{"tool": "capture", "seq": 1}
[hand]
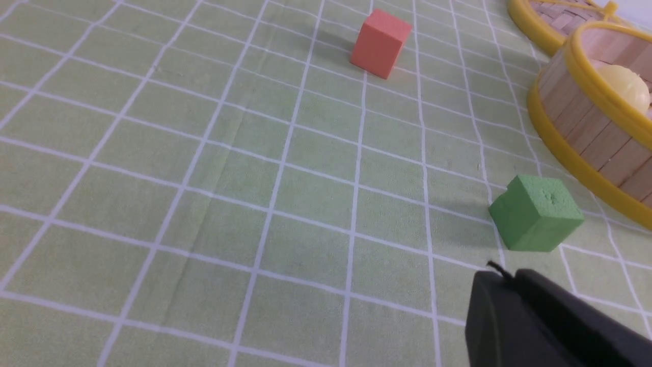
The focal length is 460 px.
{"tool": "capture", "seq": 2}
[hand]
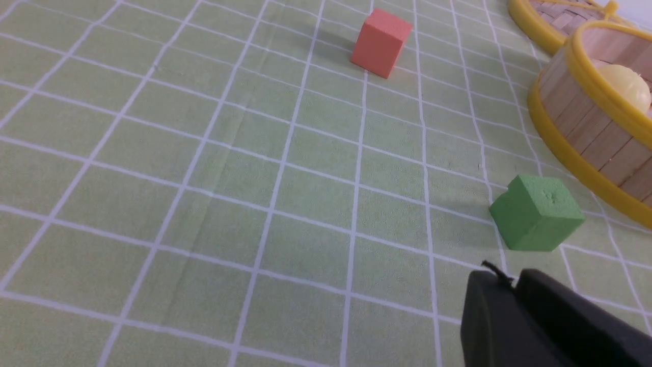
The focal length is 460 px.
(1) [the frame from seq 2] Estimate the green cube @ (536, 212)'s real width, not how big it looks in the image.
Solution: 5.2 centimetres.
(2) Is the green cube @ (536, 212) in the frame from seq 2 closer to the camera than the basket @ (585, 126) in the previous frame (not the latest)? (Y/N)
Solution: Y.
